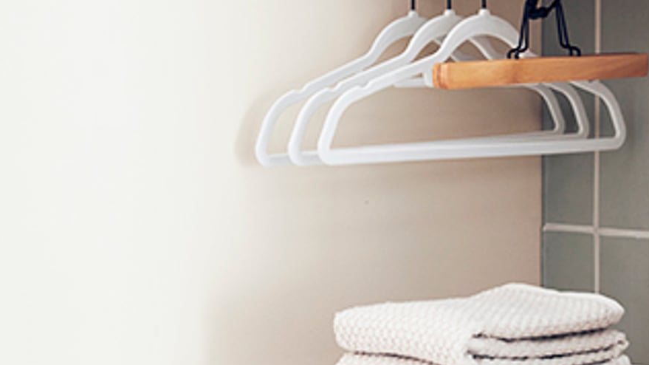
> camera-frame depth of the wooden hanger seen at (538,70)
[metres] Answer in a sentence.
From the viewpoint of this photo, the wooden hanger seen at (538,70) is 2.26 m away.
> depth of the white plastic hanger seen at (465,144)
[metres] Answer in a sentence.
From the viewpoint of this photo, the white plastic hanger seen at (465,144) is 2.47 m away.
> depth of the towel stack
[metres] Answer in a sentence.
From the viewpoint of this photo, the towel stack is 2.18 m away.
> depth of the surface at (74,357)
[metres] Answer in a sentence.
From the viewpoint of this photo, the surface at (74,357) is 2.38 m away.
